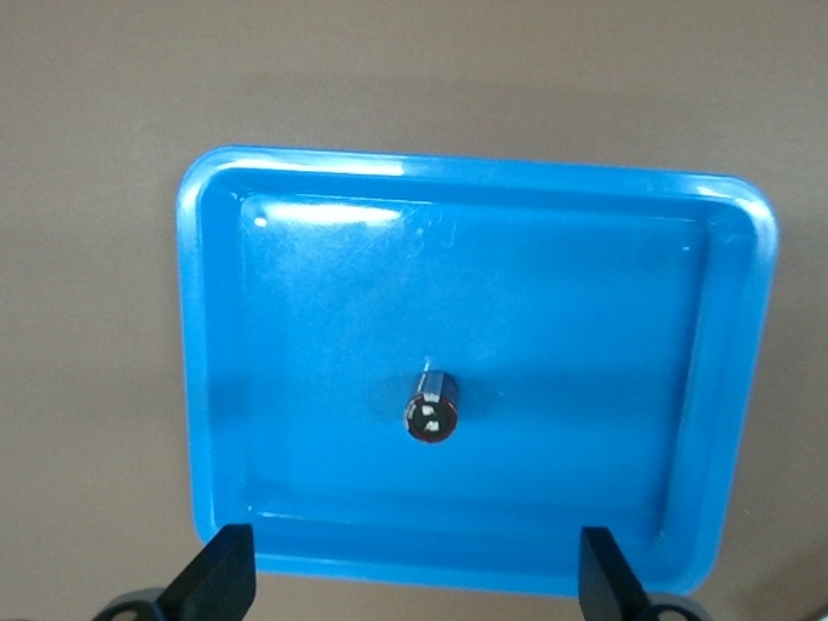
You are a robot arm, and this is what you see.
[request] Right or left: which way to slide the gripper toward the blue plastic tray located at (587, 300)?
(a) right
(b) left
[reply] (a) right
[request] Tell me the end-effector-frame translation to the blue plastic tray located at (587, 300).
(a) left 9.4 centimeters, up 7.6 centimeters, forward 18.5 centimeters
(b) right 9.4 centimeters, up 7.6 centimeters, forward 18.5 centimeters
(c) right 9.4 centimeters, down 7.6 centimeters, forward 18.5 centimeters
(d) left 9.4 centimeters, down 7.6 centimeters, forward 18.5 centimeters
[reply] (b) right 9.4 centimeters, up 7.6 centimeters, forward 18.5 centimeters
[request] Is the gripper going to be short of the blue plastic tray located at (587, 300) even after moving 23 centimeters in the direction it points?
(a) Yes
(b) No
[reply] (b) No
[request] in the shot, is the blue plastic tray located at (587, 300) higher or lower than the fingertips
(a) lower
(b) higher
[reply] (b) higher
